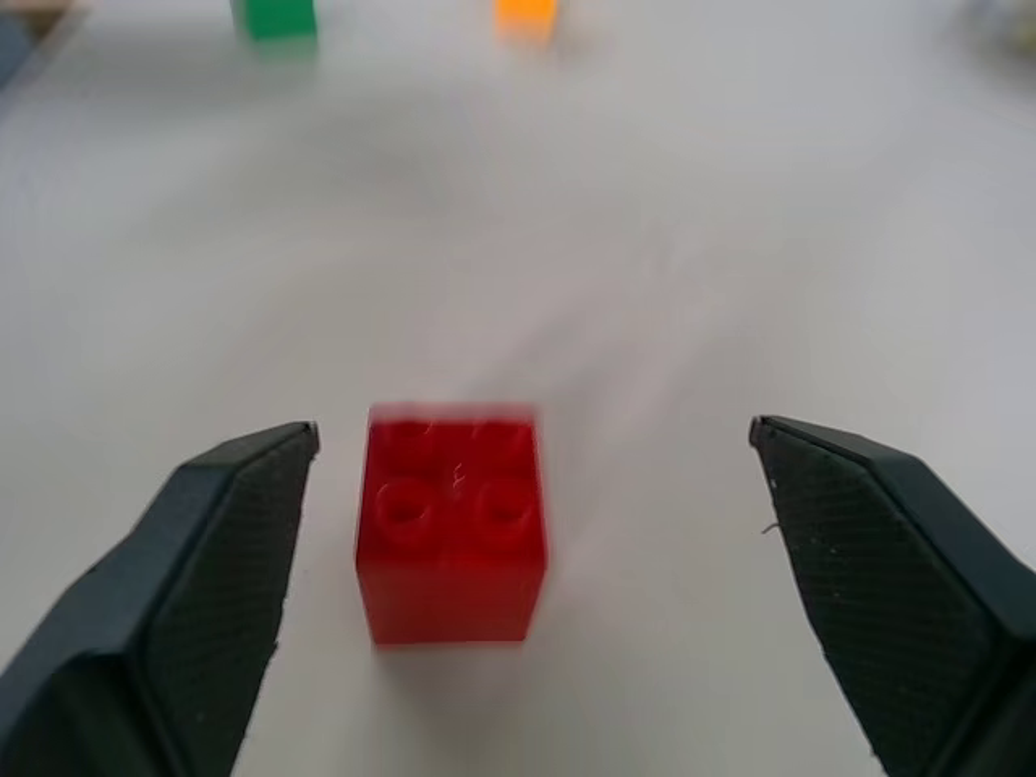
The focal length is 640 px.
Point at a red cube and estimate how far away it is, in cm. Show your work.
Pixel: (452, 520)
Edge pixels: (360, 526), (545, 522)
Apparent size = sqrt((545 - 360)^2 + (526 - 522)^2) = 185 px
Physical size ≈ 3.1 cm
Depth = focal length * physical size / apparent size = 640 * 3.1 / 185 = 10.7 cm
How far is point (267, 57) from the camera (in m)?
0.291
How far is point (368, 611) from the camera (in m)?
0.115
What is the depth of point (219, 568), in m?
0.067
